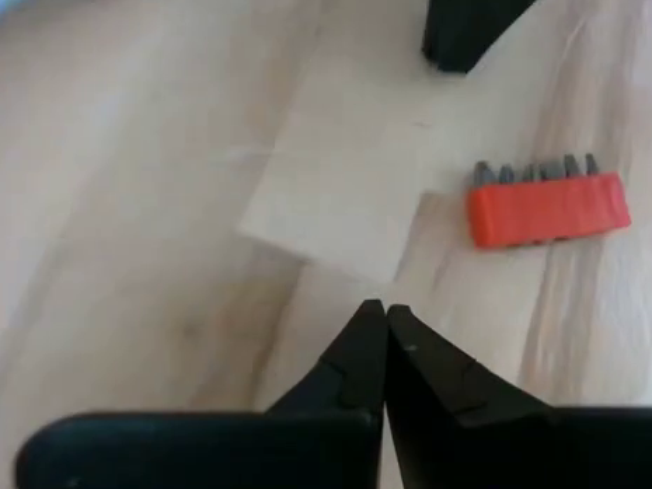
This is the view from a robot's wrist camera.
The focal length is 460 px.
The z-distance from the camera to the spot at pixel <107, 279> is 0.109 meters.
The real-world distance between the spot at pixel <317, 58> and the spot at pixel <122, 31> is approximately 0.051 meters.
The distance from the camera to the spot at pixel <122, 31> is 0.119 meters.
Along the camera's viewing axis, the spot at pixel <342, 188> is 0.125 meters out.
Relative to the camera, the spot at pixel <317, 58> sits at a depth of 0.129 meters.
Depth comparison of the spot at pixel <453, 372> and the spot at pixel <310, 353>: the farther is the spot at pixel <310, 353>.
